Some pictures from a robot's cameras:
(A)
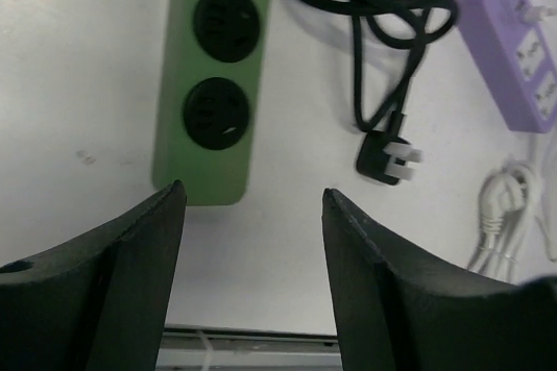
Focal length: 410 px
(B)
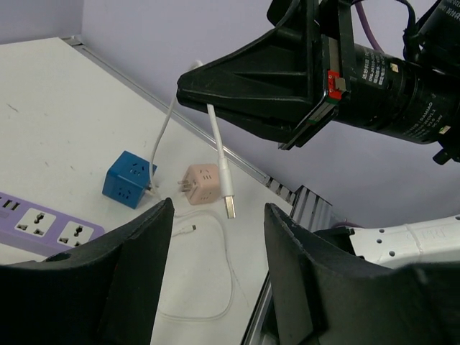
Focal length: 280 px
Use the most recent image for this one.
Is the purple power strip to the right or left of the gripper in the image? Left.
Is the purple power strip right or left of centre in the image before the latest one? Right.
